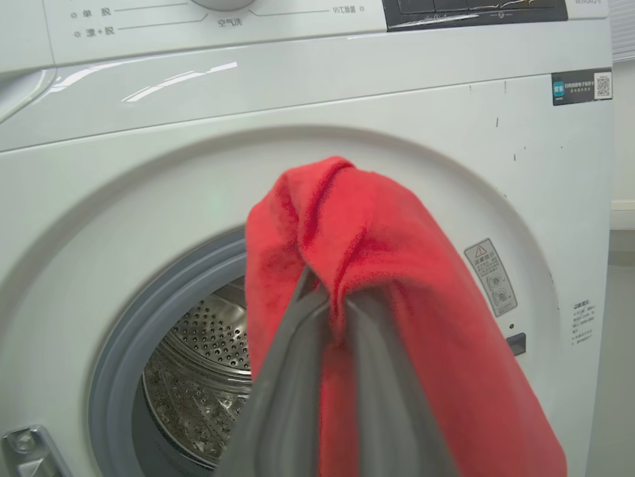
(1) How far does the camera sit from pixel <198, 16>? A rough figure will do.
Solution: 19 centimetres.
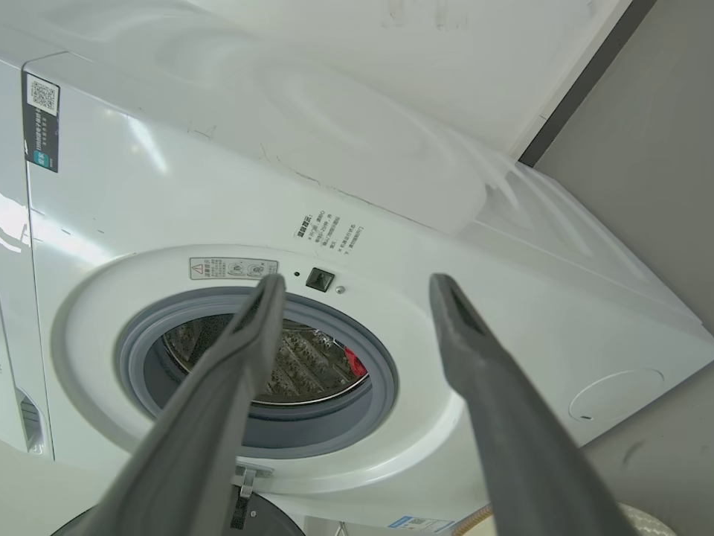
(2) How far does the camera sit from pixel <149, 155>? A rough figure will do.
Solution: 26 centimetres.
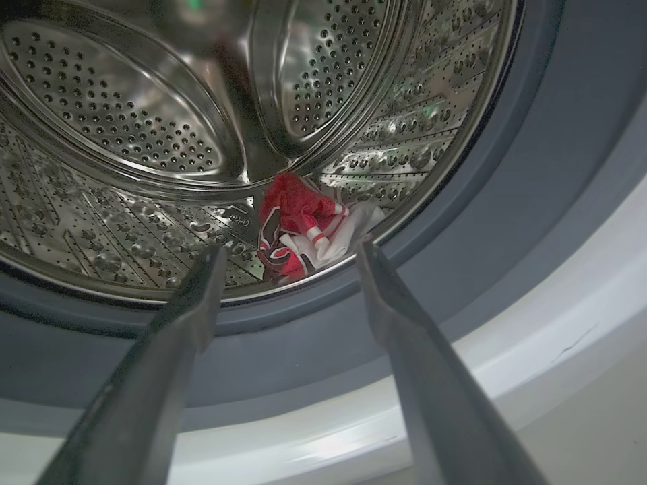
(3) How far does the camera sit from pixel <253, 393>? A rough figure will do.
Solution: 21 centimetres.
